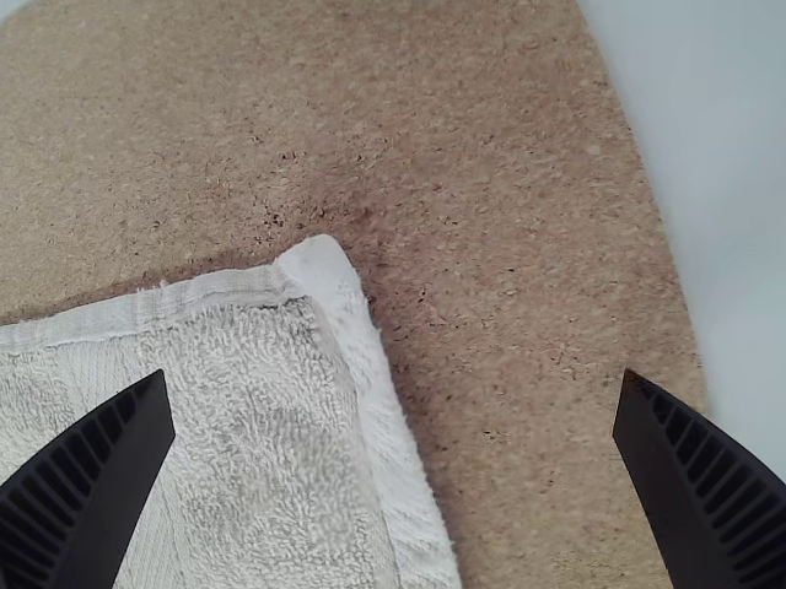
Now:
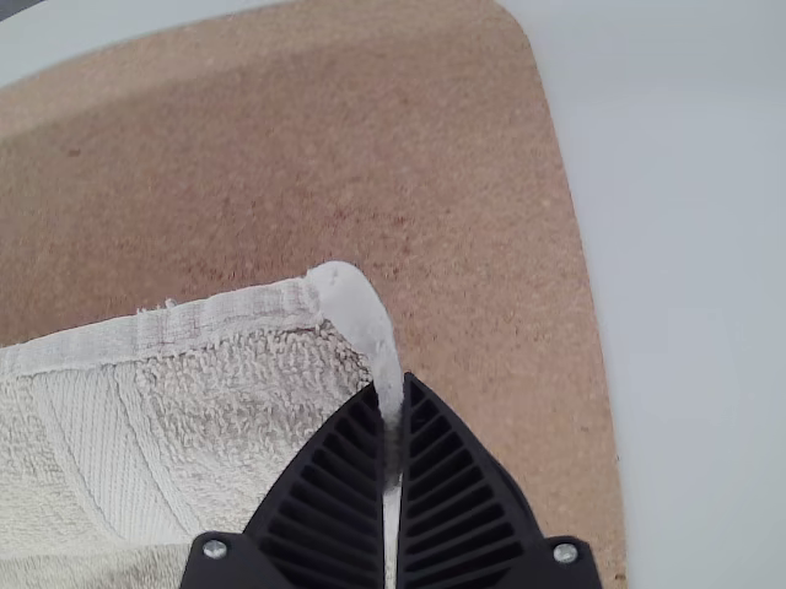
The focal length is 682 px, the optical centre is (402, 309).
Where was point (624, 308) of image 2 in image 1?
[730, 310]
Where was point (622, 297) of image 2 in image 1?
[726, 292]
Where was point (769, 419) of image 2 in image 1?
out of view
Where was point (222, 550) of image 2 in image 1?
out of view
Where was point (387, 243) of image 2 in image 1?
[348, 254]
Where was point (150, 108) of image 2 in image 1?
[25, 109]
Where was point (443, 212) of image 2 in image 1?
[429, 190]
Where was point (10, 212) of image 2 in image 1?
out of view
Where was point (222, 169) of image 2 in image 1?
[113, 176]
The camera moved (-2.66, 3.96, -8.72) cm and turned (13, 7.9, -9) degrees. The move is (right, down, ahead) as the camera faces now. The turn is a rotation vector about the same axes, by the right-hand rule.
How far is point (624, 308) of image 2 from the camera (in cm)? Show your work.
Same point in image 1: (730, 310)
Lens distortion: too large to triangulate
Estimated depth ~ 21.9 cm
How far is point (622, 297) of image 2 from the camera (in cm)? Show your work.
Same point in image 1: (726, 292)
Lens distortion: too large to triangulate
Estimated depth ~ 22.0 cm
